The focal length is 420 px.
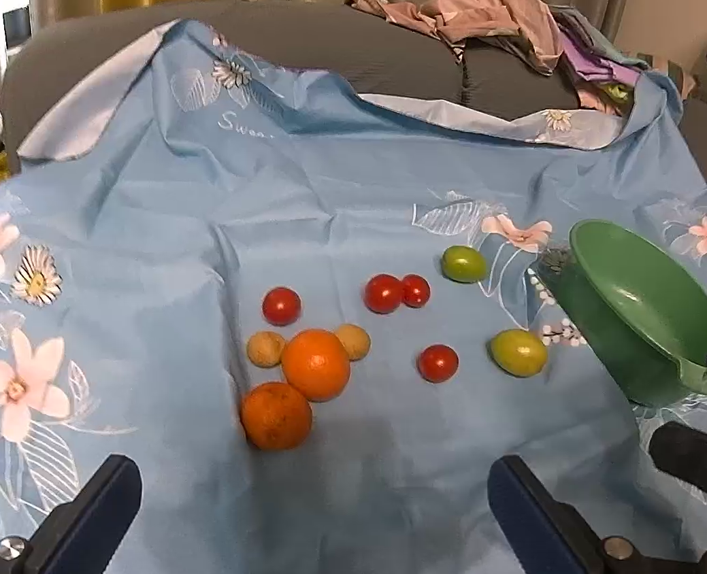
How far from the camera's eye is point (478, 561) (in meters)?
0.182

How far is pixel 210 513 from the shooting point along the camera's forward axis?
191mm

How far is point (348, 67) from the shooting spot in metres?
0.591

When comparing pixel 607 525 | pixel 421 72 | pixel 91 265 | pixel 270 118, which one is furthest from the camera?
pixel 421 72

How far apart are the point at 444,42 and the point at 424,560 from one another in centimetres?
75.3

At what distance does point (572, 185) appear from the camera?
0.616 metres

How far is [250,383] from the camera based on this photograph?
0.264 meters

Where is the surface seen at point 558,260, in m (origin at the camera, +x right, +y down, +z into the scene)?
(0.214, -0.033, 0.399)

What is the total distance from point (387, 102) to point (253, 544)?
2.025 feet

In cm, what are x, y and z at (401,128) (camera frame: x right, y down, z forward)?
(8.1, -26.1, 64.9)

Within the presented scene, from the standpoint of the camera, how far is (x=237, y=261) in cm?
35.3

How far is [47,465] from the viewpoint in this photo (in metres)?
0.186

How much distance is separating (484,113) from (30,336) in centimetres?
70.0

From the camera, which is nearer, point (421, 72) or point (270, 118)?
point (270, 118)

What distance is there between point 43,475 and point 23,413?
53 millimetres

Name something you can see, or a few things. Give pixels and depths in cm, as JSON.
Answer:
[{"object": "oranges", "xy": [317, 364], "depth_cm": 24.9}, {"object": "blue cloth", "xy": [196, 223], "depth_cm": 33.6}]

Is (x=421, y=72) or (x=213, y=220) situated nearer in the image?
(x=213, y=220)

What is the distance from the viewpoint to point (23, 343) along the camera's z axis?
0.241m
